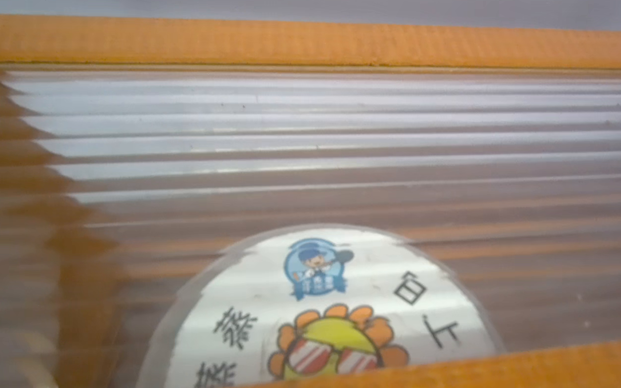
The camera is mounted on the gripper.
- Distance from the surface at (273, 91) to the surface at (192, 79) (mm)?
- The distance is about 28 millimetres.
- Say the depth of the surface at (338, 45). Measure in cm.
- The depth is 14.0 centimetres.
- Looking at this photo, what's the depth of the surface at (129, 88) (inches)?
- Looks like 4.8 inches.
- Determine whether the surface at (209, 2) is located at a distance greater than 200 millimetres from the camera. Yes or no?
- Yes.
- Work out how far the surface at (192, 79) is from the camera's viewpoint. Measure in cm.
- Estimated at 12.5 centimetres.
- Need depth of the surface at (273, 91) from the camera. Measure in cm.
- Its depth is about 12.6 centimetres.
